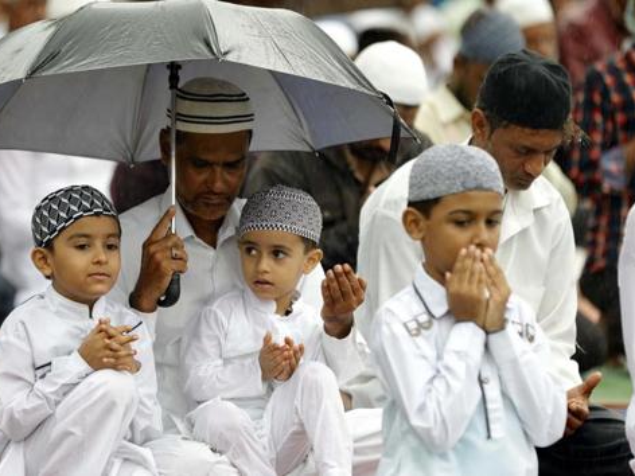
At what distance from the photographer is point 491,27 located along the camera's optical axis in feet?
67.6

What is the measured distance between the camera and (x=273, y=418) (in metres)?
13.0

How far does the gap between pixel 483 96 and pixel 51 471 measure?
239cm

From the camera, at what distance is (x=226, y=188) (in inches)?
528

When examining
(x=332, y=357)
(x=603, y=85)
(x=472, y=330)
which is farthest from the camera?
(x=603, y=85)

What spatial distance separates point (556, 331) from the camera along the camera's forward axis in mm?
14090

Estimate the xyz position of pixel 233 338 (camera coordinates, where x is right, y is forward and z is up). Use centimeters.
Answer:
(-27, 1309, -32)

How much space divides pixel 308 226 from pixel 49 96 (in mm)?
1321

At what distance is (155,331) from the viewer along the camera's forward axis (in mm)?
13412

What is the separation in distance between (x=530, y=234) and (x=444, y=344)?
2748mm

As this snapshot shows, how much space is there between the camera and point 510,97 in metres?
13.6

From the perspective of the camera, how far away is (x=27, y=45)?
12.7 meters

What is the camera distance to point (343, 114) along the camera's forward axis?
14.3 meters

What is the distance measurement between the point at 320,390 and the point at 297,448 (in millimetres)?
387

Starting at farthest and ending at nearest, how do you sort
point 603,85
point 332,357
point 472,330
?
point 603,85 > point 332,357 > point 472,330

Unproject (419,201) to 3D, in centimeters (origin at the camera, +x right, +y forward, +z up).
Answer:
(28, 1160, 10)

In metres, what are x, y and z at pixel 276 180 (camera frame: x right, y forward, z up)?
(-0.18, 17.73, 0.24)

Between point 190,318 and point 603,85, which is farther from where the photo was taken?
point 603,85

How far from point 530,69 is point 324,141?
99cm

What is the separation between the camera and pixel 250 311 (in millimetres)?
13233

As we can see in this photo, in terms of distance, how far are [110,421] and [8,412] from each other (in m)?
0.30

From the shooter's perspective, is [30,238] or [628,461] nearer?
[628,461]

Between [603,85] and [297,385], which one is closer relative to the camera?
[297,385]
